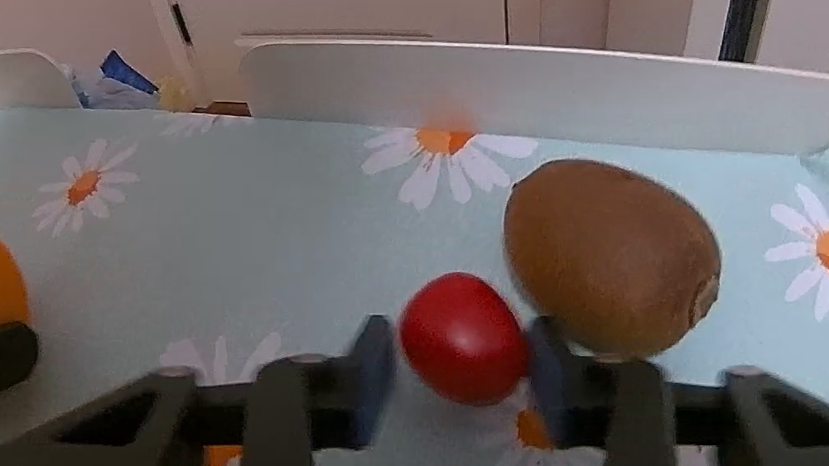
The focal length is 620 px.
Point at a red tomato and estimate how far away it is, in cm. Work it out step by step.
Pixel: (463, 343)
Edges: (416, 292), (512, 388)
Span in pixels = sqrt((512 - 416)^2 + (388 - 292)^2) = 136 px
Real span ≈ 3.4 cm
Distance = focal length * real span / span in pixels = 620 * 3.4 / 136 = 15.5 cm
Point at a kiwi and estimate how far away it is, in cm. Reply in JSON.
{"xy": [610, 253], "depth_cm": 15.0}
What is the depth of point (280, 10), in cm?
124.1
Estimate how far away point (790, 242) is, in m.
0.178
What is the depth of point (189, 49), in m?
1.360
